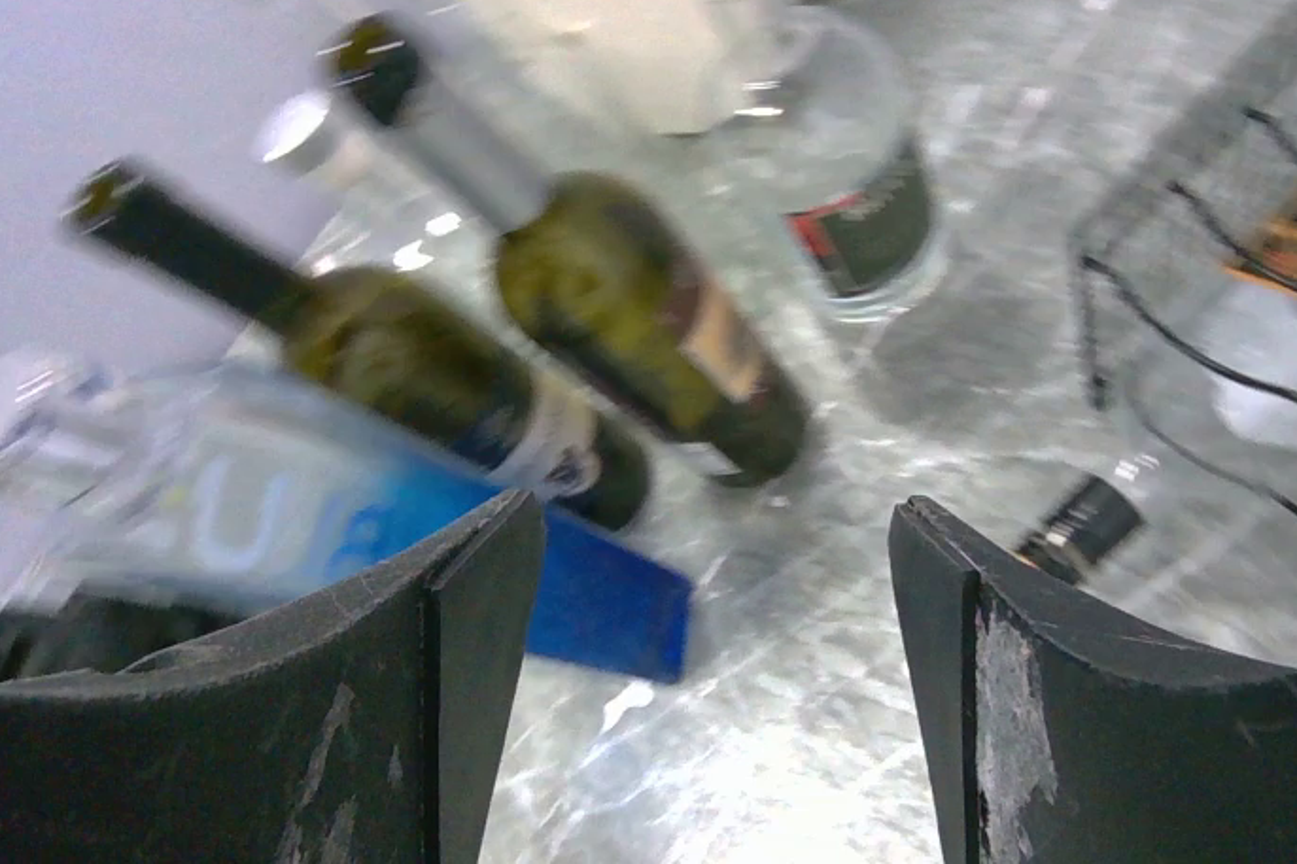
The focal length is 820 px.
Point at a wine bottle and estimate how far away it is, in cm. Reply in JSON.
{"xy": [380, 343], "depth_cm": 31.5}
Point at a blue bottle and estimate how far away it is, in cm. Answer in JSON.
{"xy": [229, 484], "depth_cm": 21.2}
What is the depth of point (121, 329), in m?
0.649
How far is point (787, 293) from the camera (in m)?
0.496
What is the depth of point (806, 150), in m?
0.359
